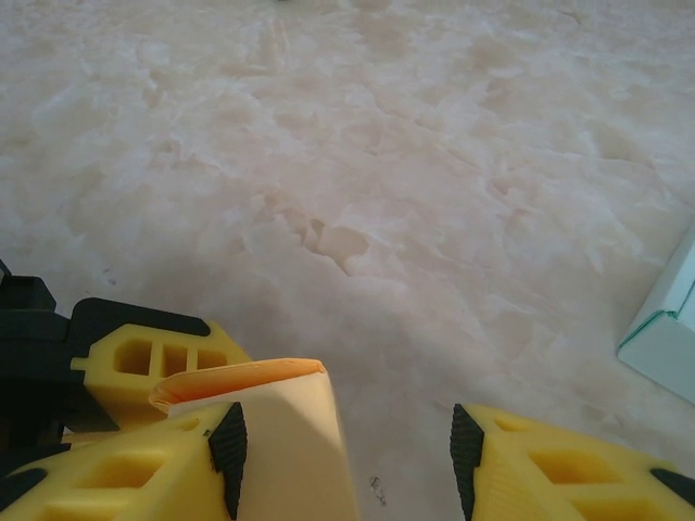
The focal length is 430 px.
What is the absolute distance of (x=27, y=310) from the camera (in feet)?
0.365

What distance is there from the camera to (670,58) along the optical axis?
1.071 feet

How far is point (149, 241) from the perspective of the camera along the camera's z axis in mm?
255

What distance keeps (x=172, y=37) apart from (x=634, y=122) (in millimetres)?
381

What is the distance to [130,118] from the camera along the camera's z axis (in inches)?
12.58

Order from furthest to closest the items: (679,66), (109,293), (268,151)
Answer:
(679,66) → (268,151) → (109,293)

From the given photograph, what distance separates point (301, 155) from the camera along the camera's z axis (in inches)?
11.37

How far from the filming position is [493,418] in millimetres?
81

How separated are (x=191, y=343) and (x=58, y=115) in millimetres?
297

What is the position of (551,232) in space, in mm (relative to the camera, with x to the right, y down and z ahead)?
(117, -19, 244)

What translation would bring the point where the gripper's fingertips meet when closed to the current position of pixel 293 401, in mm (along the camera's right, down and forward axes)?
(-13, -4, 6)

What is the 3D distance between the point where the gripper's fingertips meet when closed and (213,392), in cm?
3.6

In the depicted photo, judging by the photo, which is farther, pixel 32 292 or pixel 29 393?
pixel 32 292

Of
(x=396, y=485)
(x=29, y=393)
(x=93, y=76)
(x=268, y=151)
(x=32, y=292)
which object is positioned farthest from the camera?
(x=93, y=76)

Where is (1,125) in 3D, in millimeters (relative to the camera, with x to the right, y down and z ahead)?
(-264, -107, 323)

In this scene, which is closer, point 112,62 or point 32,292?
point 32,292

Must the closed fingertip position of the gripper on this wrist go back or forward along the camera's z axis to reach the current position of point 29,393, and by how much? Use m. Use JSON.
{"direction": "forward", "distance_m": 0.018}

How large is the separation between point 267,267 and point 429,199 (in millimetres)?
106

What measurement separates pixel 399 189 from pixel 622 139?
156mm

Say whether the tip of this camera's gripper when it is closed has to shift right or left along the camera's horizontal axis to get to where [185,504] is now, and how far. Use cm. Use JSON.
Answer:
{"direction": "left", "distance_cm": 2.5}

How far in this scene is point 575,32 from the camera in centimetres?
35.3

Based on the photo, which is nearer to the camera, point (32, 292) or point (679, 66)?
point (32, 292)

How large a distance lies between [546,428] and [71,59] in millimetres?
455

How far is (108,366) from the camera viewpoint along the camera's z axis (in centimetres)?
11.5

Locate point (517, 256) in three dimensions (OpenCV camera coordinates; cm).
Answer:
(9.4, -0.5, 23.6)

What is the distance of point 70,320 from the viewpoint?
0.381 feet
